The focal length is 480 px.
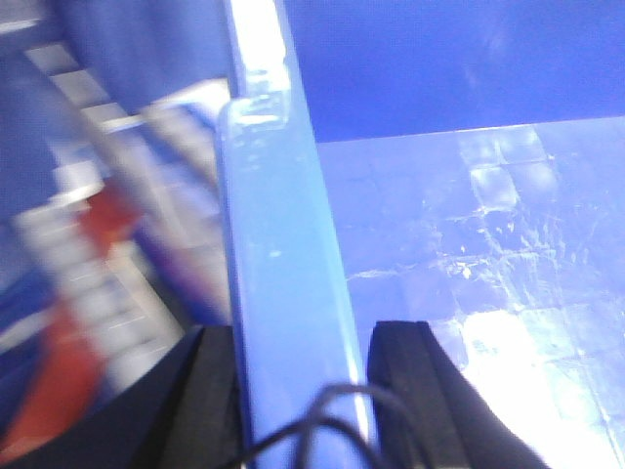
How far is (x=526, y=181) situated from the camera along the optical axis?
325 millimetres

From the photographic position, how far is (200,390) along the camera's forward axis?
0.085 m

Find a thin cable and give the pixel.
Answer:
(324, 419)

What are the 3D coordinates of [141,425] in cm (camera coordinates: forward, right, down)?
(7.1, -2.3, 3.1)

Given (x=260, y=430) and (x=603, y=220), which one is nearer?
(x=260, y=430)

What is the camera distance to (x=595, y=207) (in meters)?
0.322

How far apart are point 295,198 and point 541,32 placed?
236mm

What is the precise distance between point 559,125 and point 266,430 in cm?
34.4

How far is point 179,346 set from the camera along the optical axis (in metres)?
0.098

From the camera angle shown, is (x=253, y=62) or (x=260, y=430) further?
(x=253, y=62)

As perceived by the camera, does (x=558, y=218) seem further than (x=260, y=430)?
Yes

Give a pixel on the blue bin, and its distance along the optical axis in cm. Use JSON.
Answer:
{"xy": [284, 245], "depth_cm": 10.3}

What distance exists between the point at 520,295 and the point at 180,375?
24.9cm

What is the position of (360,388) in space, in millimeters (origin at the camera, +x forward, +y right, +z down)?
(89, 11, 32)

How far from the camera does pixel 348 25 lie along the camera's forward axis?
24.6 centimetres

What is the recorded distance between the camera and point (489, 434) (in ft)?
0.231

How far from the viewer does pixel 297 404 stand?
85 millimetres

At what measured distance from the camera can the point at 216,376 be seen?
0.290 feet

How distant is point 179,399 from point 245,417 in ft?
0.042
